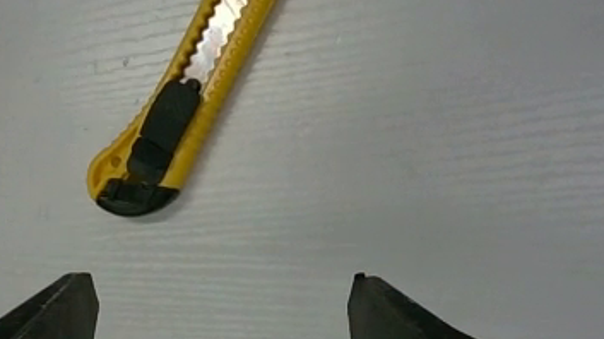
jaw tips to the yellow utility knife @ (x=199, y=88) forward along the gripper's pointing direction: 9.5 cm
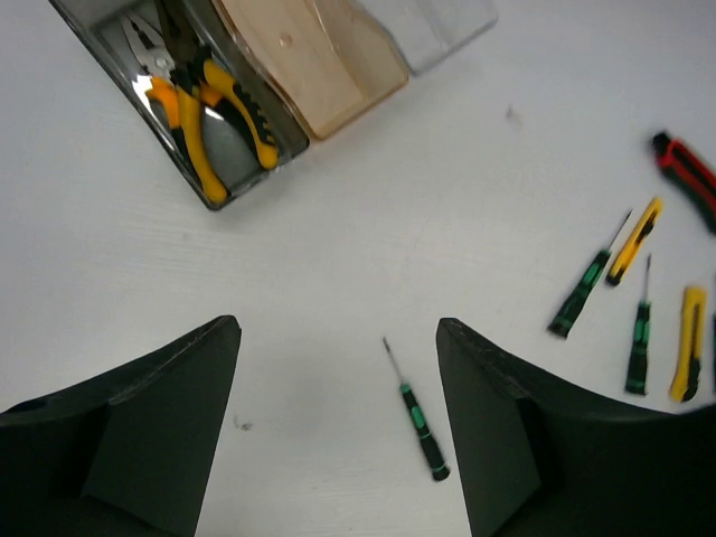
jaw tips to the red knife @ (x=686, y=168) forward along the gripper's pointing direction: 26.7 cm
